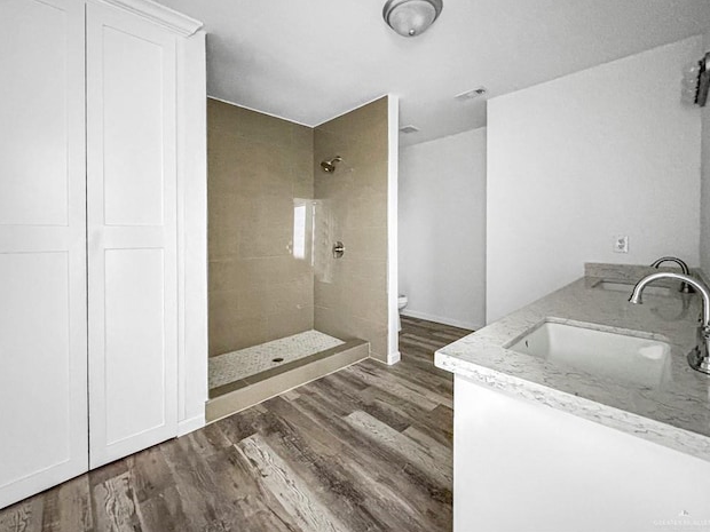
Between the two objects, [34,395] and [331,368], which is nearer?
[34,395]

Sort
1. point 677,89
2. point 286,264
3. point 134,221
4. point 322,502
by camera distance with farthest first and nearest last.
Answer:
point 286,264, point 677,89, point 134,221, point 322,502

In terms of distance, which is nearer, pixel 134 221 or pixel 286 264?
pixel 134 221

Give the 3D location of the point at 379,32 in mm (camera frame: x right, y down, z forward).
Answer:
(146, -1394, 1839)

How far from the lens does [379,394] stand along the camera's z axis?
2.19 metres

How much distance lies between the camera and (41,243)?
1.32 metres

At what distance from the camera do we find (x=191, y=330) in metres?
1.75

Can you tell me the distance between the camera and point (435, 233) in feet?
13.5

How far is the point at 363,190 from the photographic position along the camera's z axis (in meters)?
2.87

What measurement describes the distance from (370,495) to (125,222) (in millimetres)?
1695

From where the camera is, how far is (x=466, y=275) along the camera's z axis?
380 centimetres

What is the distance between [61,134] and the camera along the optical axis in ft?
4.42

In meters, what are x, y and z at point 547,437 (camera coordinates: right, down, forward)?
(0.39, 0.35, 0.63)

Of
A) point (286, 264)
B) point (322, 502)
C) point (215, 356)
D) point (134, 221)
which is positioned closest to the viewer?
point (322, 502)

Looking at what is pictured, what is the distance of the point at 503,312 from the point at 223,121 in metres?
3.01

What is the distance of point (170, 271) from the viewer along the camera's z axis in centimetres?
166

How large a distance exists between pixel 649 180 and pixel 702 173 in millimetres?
242

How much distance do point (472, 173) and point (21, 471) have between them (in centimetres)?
416

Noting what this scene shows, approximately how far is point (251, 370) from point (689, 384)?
251 centimetres

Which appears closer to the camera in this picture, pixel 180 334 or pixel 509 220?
pixel 180 334

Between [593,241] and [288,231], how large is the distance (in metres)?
2.65

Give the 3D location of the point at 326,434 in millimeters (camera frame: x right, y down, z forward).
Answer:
(-157, 938, 1736)

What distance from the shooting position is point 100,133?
56.5 inches
